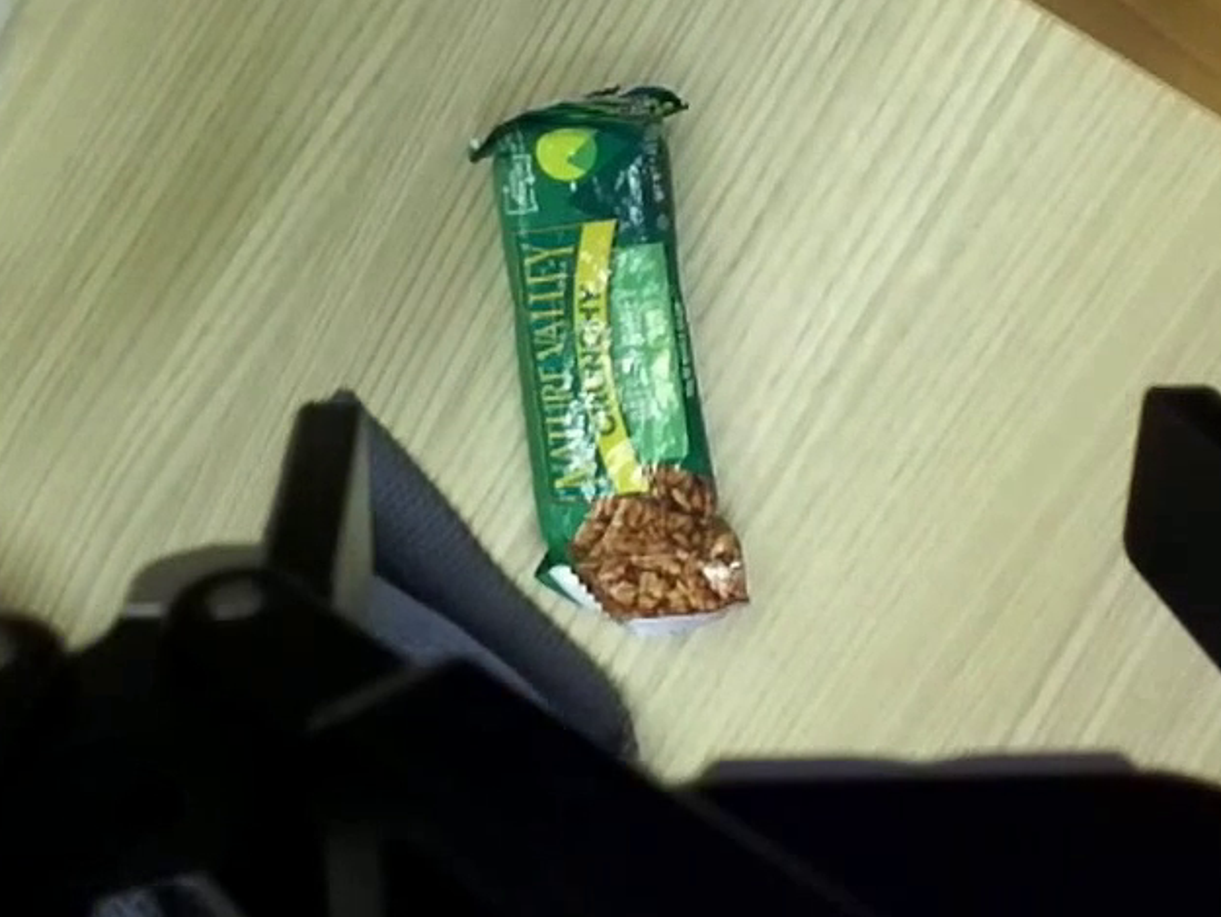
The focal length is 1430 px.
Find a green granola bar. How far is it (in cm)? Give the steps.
Position in the image: (609, 330)
Endpoints: (576, 100), (641, 629)
Apparent size = sqrt((641 - 576)^2 + (629 - 100)^2) = 533 px
Actual size: about 13.1 cm
Depth = focal length * actual size / apparent size = 1430 * 13.1 / 533 = 35.1 cm
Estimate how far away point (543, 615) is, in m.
0.368
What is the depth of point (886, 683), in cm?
37.0
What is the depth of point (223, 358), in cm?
36.9
